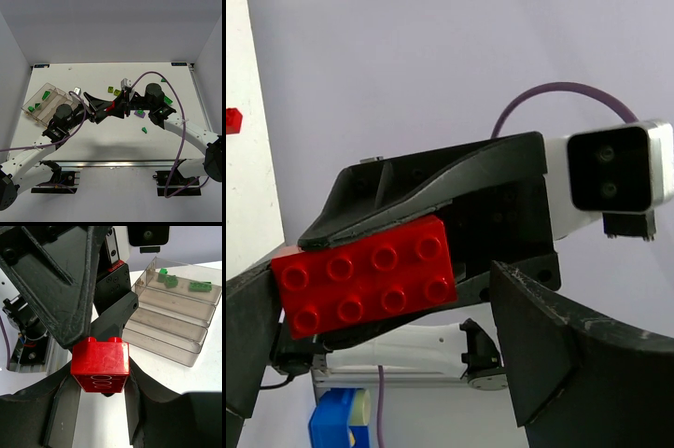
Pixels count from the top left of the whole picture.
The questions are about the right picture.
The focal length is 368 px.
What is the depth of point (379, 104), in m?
0.714
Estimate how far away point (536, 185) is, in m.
0.185
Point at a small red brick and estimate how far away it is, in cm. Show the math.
Pixel: (227, 121)
Opposite edges: (227, 108), (227, 134)
Size in pixels = 134 - 108 = 26 px
Actual size ≈ 3.5 cm
Depth = focal length × actual size / size in pixels = 368 × 3.5 / 26 = 49.5 cm
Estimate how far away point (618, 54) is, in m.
0.651
